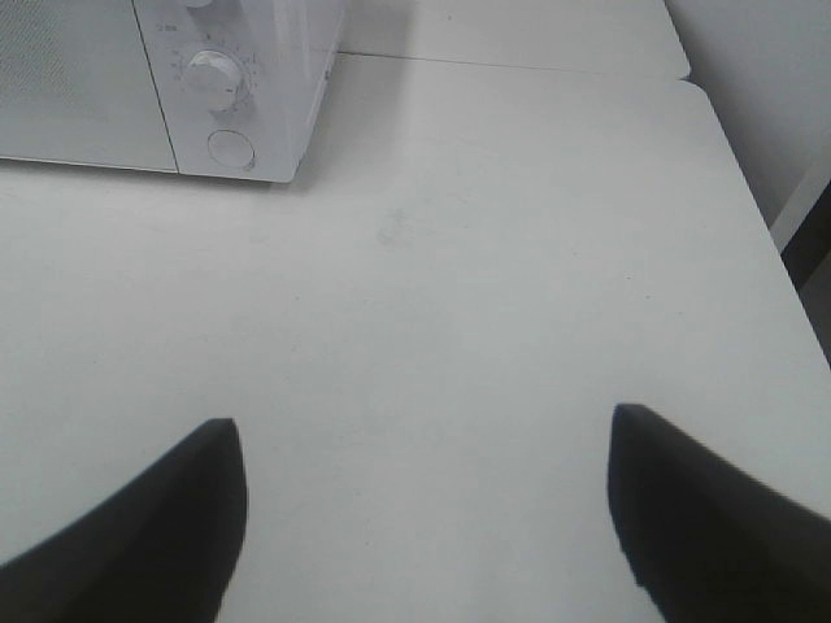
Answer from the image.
[request] Report the depth value at the round push button near (231, 149). I need it in centimeters. Number only.
[reply] 49.9
[request] Which way should I jog the tool to line it up with the round push button near (231, 149), left or right?
[reply] left
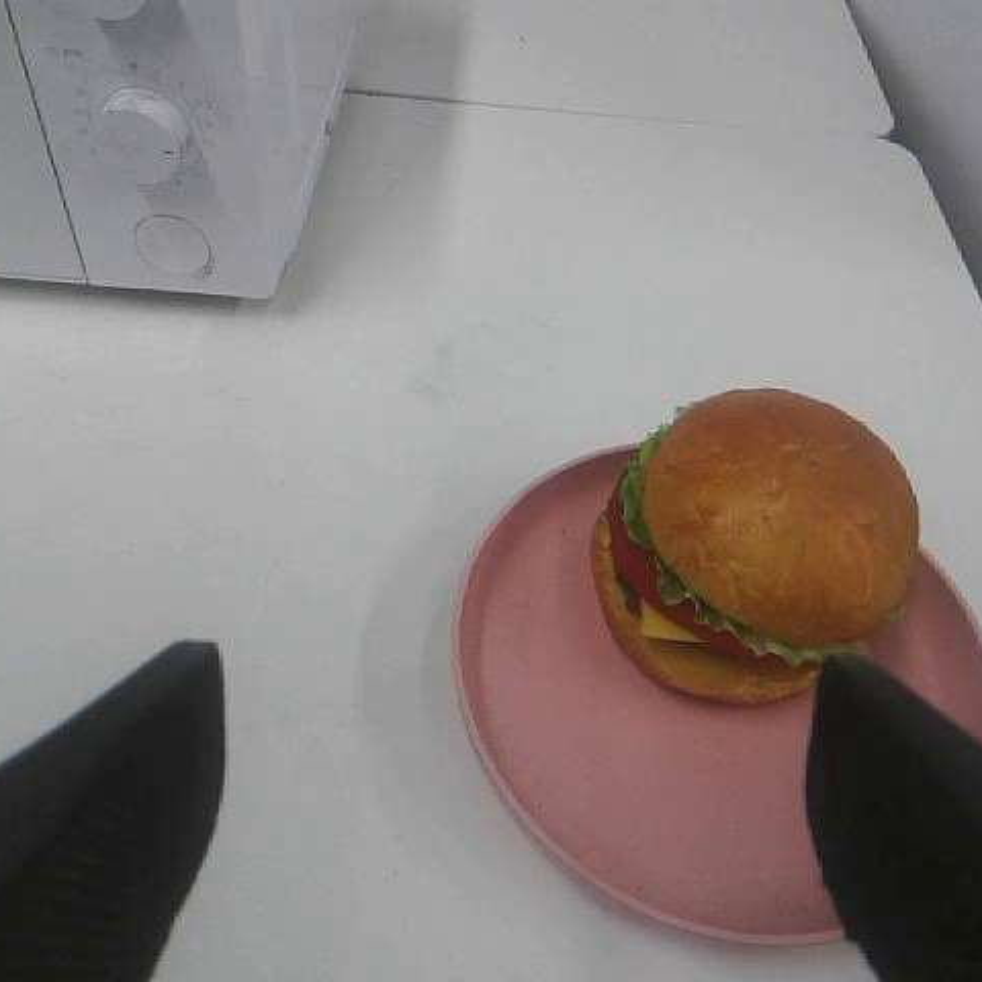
[request] Report the depth value at the pink plate near (663, 792). I need it in centimeters. Number only.
[reply] 34.9
[request] Which way should I jog the tool to line it up with the burger near (760, 526), left or right?
[reply] right
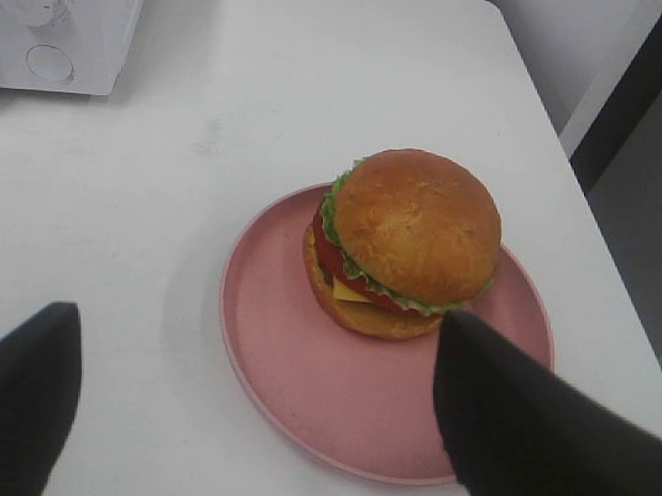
[request] Report the depth value at the pink plate near (347, 393). I need it in centimeters. Number only.
[reply] 34.9
[request] Which way should I jog the tool to line it up with the burger near (402, 236), left or right?
[reply] right
